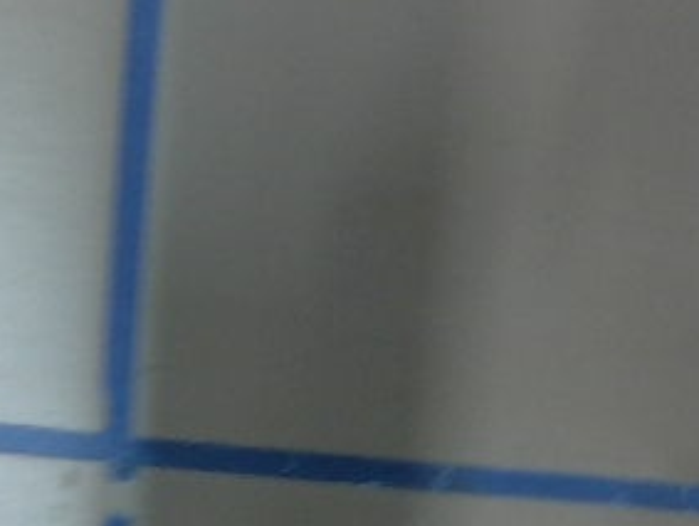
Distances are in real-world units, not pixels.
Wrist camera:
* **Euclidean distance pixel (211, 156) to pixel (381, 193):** 5 centimeters
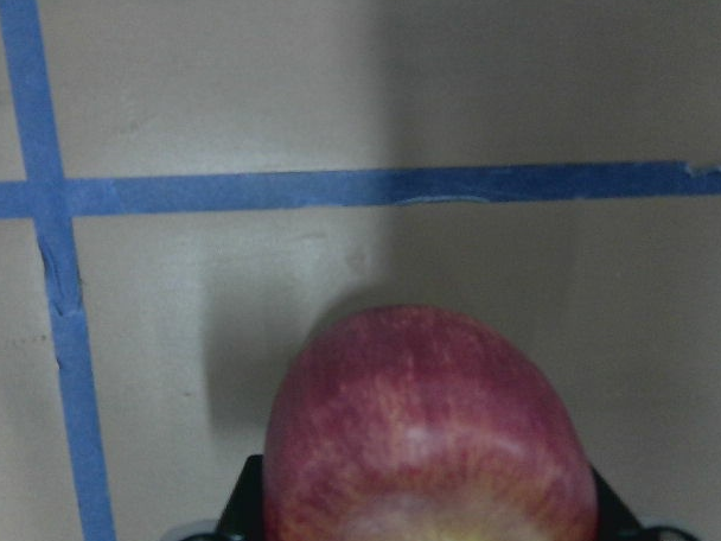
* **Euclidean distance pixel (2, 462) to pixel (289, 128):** 13 centimeters
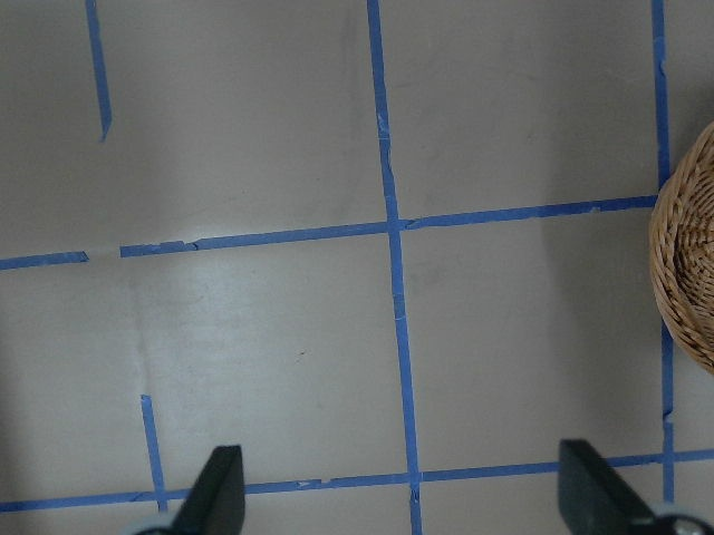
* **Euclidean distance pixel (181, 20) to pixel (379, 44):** 17 centimeters
